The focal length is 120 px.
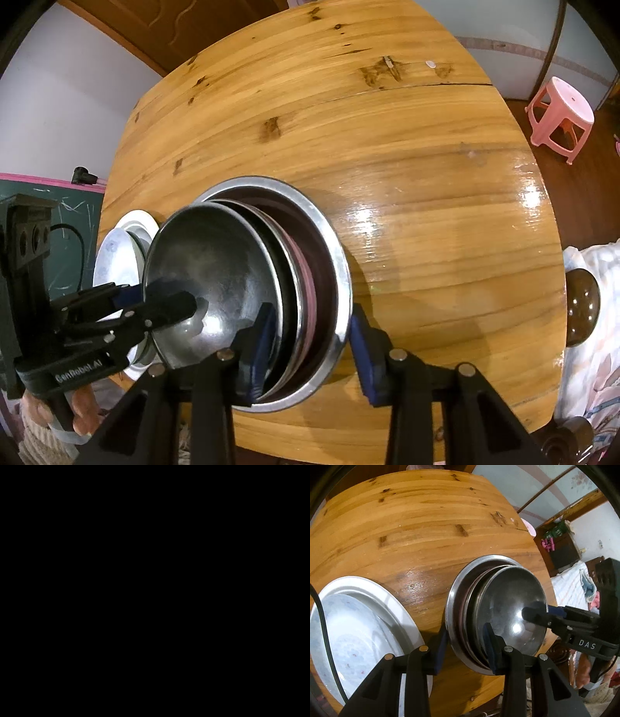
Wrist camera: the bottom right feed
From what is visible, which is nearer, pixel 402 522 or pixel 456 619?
pixel 456 619

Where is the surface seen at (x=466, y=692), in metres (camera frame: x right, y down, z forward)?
(0.003, 0.153, 0.146)

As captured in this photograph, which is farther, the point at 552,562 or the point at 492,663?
the point at 552,562

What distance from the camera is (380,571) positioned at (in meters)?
0.136

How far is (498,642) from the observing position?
0.278 feet

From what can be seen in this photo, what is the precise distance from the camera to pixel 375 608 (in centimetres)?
11.5

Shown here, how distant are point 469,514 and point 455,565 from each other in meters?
0.136

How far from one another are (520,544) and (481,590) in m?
0.228

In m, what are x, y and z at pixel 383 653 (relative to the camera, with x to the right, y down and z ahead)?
(-0.100, 0.071, 0.110)

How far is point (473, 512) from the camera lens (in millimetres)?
218

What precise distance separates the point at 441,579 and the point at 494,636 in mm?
110

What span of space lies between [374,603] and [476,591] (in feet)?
0.395

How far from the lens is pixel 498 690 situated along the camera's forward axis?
0.165 meters

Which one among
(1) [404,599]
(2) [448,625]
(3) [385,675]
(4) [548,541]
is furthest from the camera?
(4) [548,541]

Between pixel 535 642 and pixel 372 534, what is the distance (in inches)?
11.73

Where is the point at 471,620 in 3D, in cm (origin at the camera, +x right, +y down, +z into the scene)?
(0.6, 2.1, 10.1)

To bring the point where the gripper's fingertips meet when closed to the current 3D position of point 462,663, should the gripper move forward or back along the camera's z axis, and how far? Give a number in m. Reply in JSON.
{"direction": "forward", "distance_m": 0.024}

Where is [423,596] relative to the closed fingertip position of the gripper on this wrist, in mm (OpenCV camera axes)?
(-55, -35, 22)

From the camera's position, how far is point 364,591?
0.108 m

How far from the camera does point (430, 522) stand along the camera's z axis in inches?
6.94

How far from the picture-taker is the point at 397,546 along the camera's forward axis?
5.89 inches

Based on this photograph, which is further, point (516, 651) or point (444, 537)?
point (444, 537)

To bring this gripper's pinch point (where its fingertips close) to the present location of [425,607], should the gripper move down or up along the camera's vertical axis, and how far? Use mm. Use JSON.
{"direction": "up", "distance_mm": 20}

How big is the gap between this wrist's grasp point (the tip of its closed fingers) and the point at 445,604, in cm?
4.7

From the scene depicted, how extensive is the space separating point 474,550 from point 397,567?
129 millimetres

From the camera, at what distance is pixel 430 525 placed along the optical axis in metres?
0.175

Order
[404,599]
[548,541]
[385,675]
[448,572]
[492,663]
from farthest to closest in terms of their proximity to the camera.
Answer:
[548,541] > [448,572] > [404,599] > [492,663] > [385,675]
